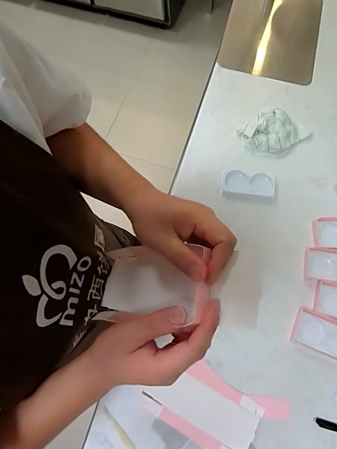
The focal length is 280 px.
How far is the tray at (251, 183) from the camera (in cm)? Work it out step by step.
Edge pixels: (221, 180), (275, 187)
True size ≈ 14.2 cm
Size in the image = √((275 − 221)² + (187 − 180)²) = 54 px
Distance from the camera = focal length × true size / size in the image = 280 × 14.2 / 54 = 73.6 cm
